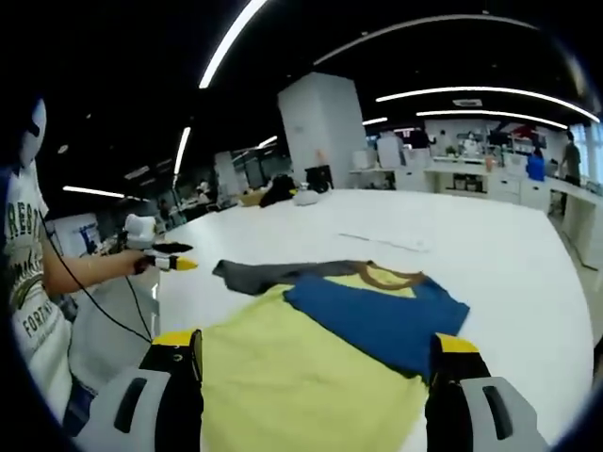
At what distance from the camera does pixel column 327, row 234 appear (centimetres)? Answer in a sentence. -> In this image, the depth of pixel column 327, row 234 is roughly 65.5 centimetres.
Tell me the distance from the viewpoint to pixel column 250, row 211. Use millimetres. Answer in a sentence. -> The camera is separated from pixel column 250, row 211 by 1318 millimetres.
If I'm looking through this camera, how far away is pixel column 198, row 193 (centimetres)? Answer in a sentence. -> The camera is separated from pixel column 198, row 193 by 469.7 centimetres.
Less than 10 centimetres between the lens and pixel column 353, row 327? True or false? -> False.
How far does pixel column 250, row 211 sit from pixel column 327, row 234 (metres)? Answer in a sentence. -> The real-world distance between pixel column 327, row 234 and pixel column 250, row 211 is approximately 0.836 metres.
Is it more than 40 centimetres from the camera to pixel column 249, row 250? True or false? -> True.
